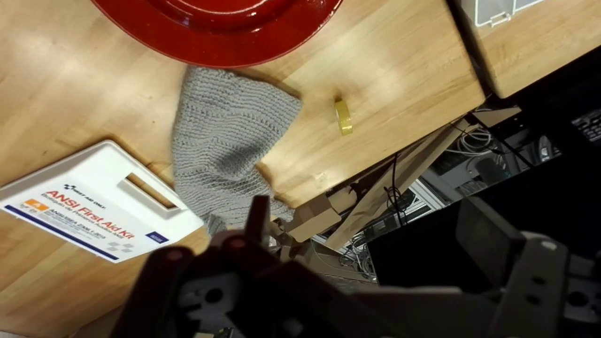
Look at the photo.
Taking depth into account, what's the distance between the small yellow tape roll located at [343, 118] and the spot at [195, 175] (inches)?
about 9.1 inches
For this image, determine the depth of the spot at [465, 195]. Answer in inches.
about 88.5 inches
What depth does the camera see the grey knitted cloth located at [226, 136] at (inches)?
about 18.4 inches
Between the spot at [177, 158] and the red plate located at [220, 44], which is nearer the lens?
the red plate located at [220, 44]
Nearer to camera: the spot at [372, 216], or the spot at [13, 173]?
the spot at [13, 173]
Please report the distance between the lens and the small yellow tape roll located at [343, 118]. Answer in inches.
about 17.2 inches
